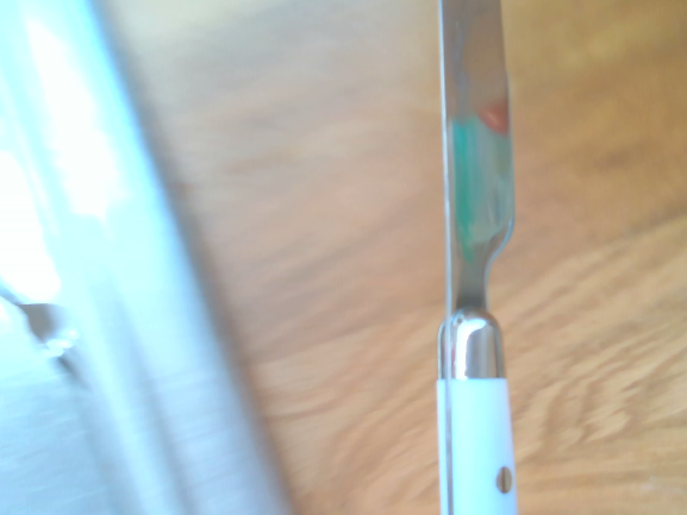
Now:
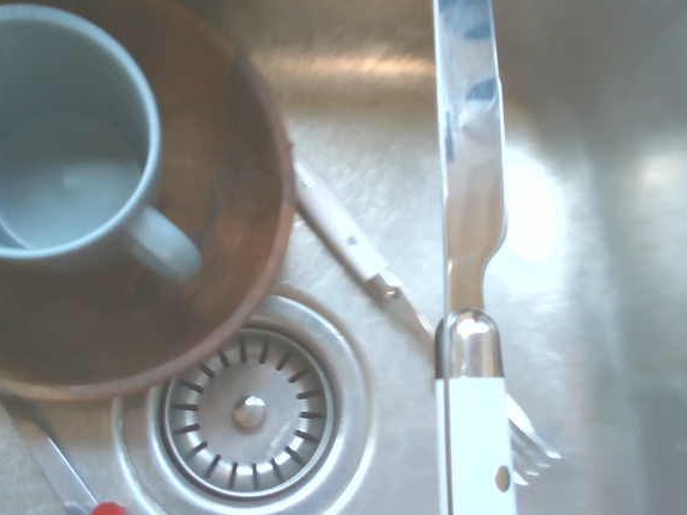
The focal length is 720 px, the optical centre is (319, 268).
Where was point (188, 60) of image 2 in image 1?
out of view
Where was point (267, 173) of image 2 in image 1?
out of view
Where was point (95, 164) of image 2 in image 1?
out of view
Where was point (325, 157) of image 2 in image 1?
out of view
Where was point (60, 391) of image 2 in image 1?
out of view
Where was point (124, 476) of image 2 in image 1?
out of view
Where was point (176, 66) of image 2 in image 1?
out of view
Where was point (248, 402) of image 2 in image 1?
out of view
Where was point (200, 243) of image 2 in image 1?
out of view
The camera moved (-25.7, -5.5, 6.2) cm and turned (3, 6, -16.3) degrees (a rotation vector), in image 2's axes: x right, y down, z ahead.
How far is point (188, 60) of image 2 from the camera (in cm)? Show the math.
In image 1: out of view, so can't triangulate
Depth ~ 32.0 cm
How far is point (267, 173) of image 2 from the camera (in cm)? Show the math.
In image 1: out of view, so can't triangulate
Depth ~ 31.5 cm
